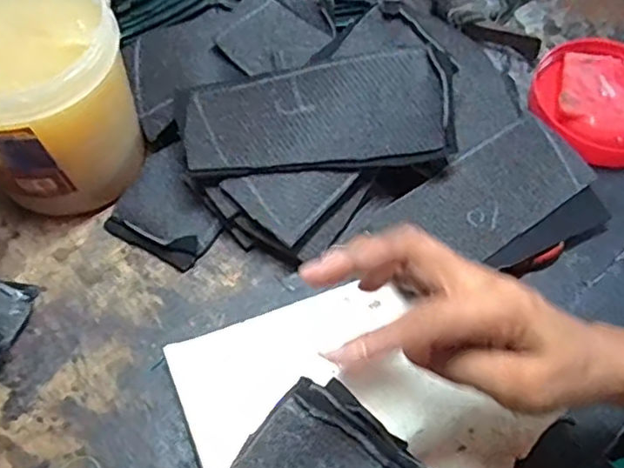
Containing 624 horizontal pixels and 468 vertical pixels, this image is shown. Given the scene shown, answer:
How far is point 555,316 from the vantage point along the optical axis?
273 millimetres

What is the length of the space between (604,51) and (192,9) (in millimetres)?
348

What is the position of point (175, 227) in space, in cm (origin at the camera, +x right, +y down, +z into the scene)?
(-9.7, -0.3, 44.8)

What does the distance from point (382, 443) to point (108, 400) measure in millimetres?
191

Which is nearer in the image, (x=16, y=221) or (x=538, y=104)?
(x=16, y=221)

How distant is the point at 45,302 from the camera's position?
0.425m

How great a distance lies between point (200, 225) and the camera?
17.60 inches

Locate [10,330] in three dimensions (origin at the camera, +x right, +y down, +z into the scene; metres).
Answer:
(-0.193, 0.064, 0.402)

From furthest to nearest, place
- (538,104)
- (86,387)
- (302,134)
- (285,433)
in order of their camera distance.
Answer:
(538,104), (302,134), (86,387), (285,433)

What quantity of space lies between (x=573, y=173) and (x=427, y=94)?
132 millimetres

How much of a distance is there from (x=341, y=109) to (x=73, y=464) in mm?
289

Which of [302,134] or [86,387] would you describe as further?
[302,134]

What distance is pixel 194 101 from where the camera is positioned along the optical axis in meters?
0.452

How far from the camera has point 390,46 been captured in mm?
448

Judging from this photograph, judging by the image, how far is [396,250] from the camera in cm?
27.7

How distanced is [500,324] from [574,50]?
37.4cm

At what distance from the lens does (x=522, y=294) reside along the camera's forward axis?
266mm

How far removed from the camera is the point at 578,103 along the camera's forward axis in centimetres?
49.5

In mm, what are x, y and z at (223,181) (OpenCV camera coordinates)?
(-61, -35, 436)

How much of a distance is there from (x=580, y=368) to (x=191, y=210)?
289 mm

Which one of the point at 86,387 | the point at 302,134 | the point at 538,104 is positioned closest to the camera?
the point at 86,387

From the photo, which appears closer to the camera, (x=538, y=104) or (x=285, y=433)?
(x=285, y=433)

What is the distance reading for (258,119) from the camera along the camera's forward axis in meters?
0.442
